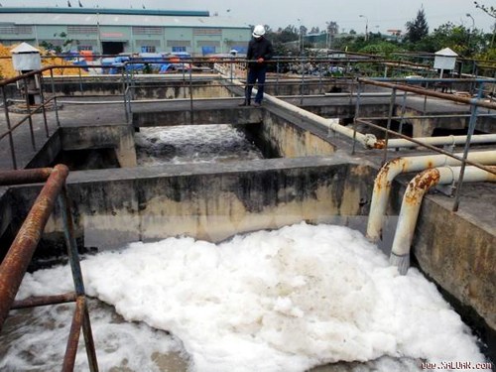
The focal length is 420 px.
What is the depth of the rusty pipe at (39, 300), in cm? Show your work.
Opposite edges: (12, 304), (76, 296)
Real size ≈ 28.3 cm
Size in the image = √((76 - 12)² + (304 - 296)²) = 64 px
Distance = focal length · real size / size in the image = 420 · 28.3 / 64 = 185.7 cm
